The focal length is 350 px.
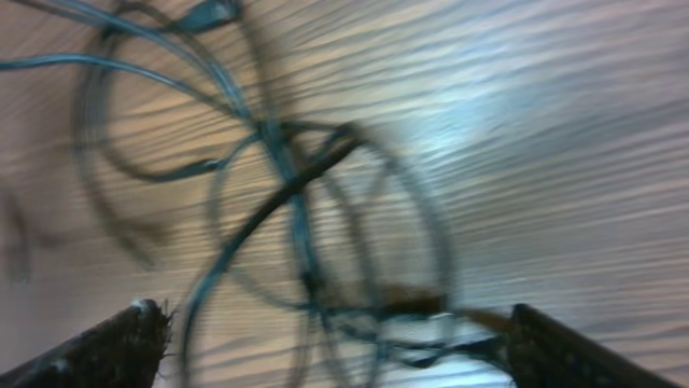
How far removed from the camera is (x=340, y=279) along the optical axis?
0.197 metres

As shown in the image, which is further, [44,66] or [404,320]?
[44,66]

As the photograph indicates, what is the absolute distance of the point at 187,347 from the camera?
0.793 feet

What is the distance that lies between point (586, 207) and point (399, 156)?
0.284 feet

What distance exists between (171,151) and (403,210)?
15.7 cm

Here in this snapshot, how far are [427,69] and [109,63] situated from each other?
0.723ft

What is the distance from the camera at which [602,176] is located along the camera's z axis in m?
0.151

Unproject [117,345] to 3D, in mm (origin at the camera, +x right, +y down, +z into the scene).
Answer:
(-47, 32, 73)

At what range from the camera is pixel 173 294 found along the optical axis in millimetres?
242

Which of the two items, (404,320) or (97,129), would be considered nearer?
(404,320)

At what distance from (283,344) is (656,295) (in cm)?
18.9

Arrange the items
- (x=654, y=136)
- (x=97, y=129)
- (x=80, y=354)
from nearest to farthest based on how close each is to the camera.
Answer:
(x=80, y=354)
(x=654, y=136)
(x=97, y=129)

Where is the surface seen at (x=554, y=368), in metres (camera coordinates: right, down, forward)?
(0.047, 0.039, 0.076)

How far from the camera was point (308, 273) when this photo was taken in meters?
0.204

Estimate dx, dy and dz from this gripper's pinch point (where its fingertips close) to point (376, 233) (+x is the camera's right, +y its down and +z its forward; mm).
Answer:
(19, -13, 93)

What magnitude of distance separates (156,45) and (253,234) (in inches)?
5.52

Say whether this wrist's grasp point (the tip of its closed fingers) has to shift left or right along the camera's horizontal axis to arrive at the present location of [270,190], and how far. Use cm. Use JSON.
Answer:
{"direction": "left", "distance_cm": 4.2}

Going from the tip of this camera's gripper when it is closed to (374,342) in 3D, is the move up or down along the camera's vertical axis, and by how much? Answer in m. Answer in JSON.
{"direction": "down", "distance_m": 0.048}

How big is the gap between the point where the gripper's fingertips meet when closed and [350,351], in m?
0.119

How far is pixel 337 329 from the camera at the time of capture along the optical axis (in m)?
0.201

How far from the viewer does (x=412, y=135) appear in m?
0.177

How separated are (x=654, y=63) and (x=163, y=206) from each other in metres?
0.275

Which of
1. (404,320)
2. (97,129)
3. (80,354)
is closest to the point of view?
(80,354)

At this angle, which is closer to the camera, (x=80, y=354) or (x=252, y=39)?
(x=80, y=354)

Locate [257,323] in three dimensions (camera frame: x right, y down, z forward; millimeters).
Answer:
(-53, 83, 220)

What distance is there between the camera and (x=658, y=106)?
0.142 m

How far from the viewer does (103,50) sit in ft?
0.803
